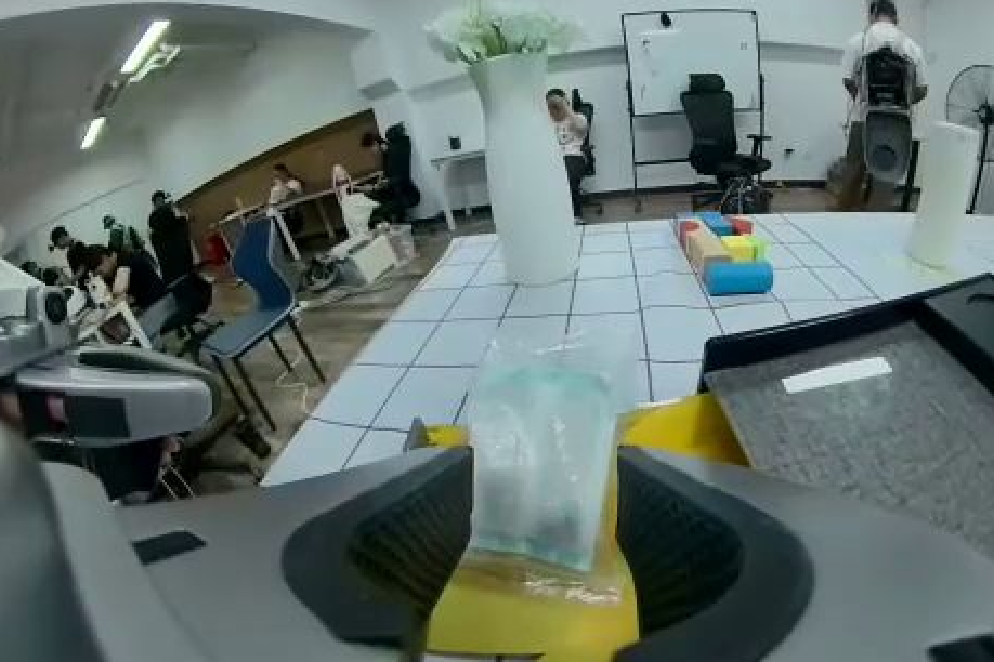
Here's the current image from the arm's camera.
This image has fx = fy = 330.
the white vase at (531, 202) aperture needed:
0.077 metres
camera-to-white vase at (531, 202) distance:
0.322 metres
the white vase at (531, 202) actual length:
0.230 metres
